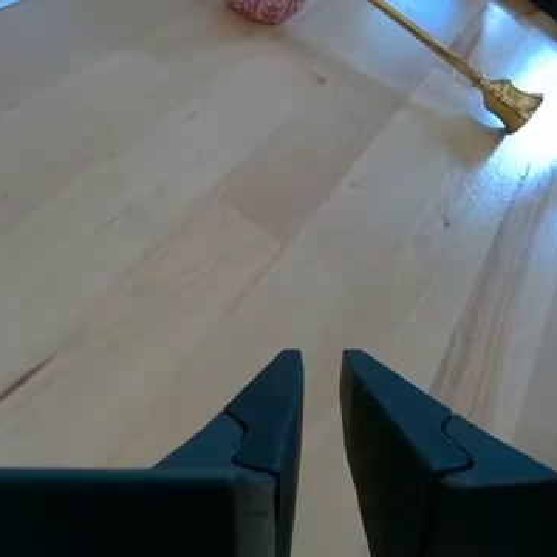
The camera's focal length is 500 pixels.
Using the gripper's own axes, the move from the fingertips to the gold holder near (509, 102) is 145 millimeters right, 55 millimeters up and 251 millimeters forward.
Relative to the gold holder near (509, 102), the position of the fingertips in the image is lower.
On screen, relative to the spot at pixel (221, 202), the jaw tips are lower.
